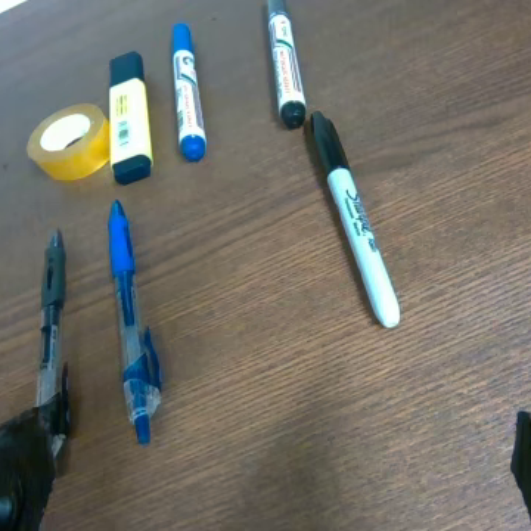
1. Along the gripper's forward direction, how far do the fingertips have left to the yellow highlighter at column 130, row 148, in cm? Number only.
22.2
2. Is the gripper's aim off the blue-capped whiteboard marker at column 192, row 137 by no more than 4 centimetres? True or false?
False
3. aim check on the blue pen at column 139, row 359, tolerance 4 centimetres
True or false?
False
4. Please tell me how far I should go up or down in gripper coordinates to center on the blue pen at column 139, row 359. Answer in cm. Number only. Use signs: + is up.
-5.9
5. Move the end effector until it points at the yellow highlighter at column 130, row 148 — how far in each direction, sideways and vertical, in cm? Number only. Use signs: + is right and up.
[-9.7, 1.4]
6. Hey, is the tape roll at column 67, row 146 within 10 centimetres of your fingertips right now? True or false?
False
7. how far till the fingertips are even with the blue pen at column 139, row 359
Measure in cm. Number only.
10.8
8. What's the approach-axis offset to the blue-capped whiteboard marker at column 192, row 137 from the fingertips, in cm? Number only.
21.8
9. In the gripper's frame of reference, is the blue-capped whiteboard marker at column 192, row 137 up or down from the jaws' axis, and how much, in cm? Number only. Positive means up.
2.1
